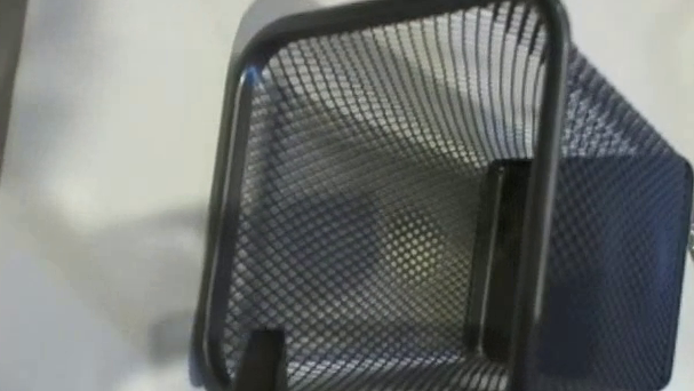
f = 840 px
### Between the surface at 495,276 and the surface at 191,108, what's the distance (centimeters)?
12.2

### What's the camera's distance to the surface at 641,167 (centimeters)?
22.0

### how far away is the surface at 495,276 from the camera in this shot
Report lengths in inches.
11.2

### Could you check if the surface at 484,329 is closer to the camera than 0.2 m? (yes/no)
no

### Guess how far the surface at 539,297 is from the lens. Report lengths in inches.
6.6

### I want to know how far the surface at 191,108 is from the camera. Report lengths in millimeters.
219

